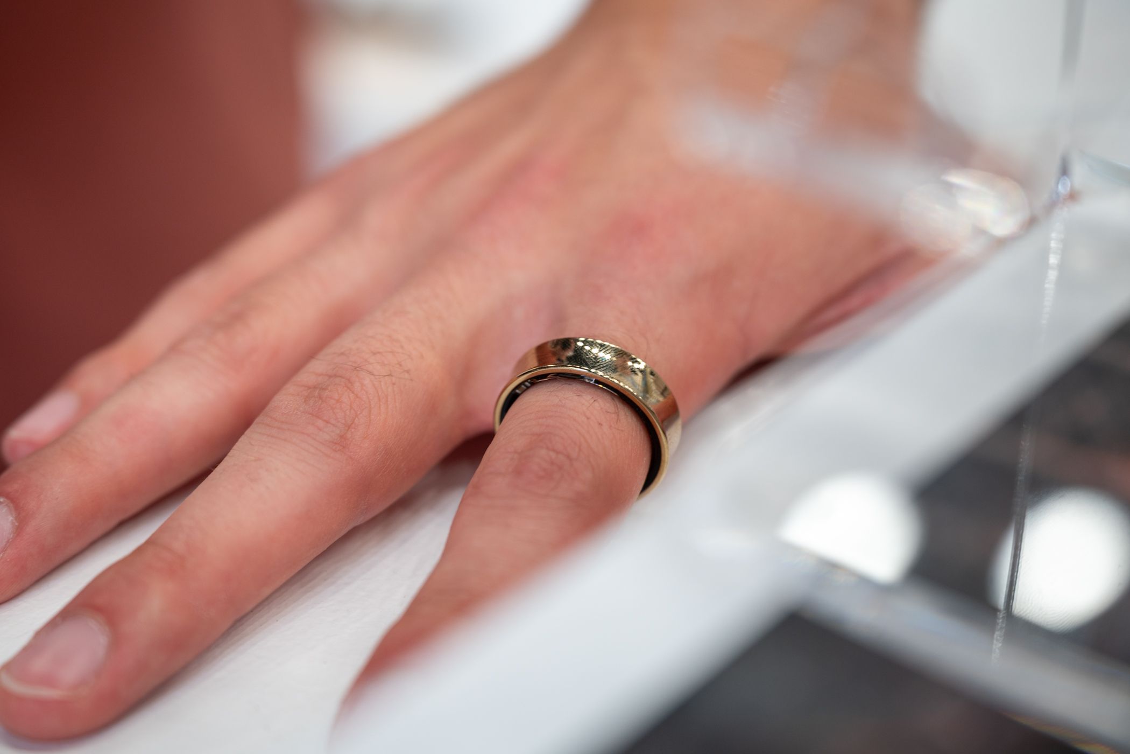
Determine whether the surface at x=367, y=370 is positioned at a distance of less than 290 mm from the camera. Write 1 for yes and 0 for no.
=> 1
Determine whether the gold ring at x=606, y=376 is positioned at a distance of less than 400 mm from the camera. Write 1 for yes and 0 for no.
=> 1
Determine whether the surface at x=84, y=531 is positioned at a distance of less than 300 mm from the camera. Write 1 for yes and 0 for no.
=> 1
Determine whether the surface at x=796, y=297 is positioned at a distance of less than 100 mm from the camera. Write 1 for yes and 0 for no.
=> 0
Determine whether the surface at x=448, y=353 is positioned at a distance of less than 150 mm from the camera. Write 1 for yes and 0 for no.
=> 0
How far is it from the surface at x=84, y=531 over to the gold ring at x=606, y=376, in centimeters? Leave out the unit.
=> 8
